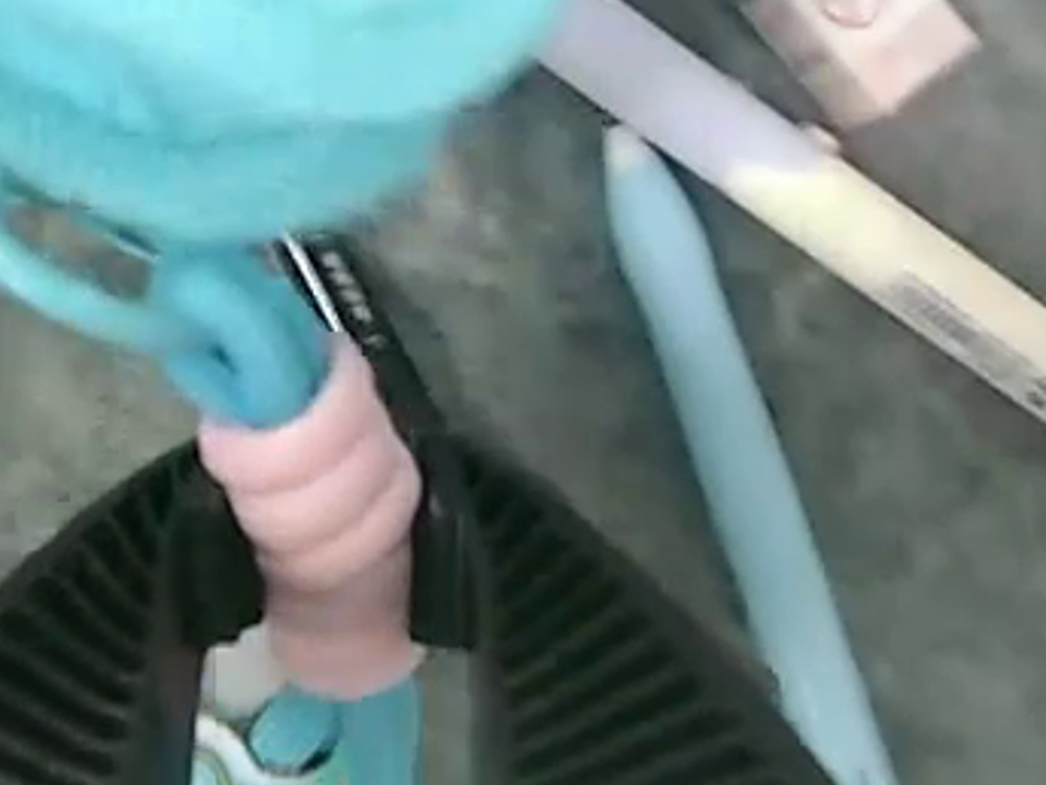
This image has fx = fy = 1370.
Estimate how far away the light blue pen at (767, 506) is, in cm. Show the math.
True size ≈ 1.2 cm
Edge pixels: (713, 525), (799, 495)
Apparent size = √((799 - 713)² + (525 - 495)²) = 91 px
Depth = focal length × true size / apparent size = 1370 × 1.2 / 91 = 18.1 cm
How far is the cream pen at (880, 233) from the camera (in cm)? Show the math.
True size ≈ 1.2 cm
Edge pixels: (847, 281), (902, 204)
Apparent size = √((902 - 847)² + (281 - 204)²) = 95 px
Depth = focal length × true size / apparent size = 1370 × 1.2 / 95 = 17.3 cm
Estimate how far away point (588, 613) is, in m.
0.107
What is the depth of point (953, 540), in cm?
18.7
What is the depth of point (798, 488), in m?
0.186
